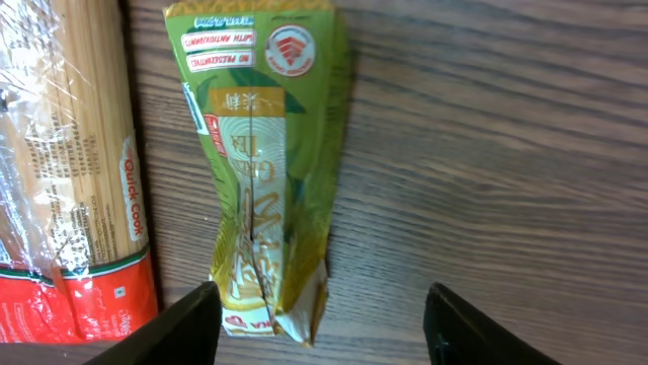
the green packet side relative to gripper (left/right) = left
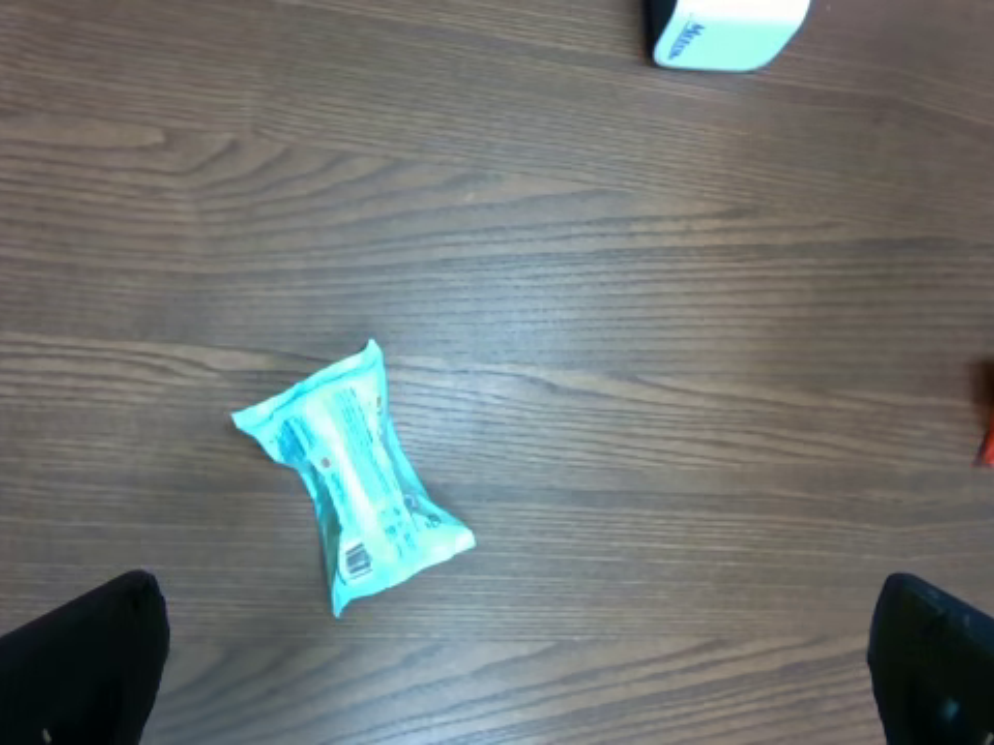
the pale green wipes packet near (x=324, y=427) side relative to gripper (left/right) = left
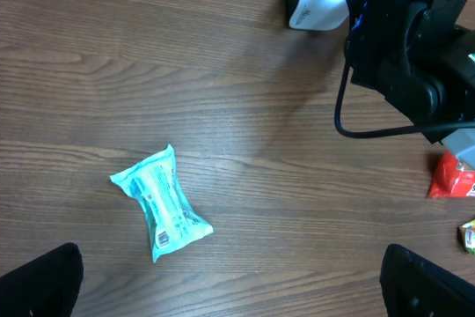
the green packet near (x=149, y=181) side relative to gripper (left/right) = left
